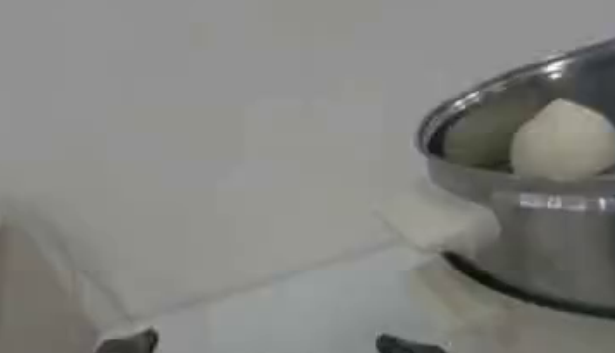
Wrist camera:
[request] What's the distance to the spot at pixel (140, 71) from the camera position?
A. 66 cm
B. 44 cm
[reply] A. 66 cm
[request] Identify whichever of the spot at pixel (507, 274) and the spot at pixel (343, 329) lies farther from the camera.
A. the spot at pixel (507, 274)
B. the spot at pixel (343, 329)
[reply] B. the spot at pixel (343, 329)
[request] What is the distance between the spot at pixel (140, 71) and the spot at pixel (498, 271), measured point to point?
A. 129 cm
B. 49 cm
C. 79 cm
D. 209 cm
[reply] B. 49 cm
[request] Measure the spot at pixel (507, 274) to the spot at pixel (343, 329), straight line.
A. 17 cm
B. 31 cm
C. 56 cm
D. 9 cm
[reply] B. 31 cm
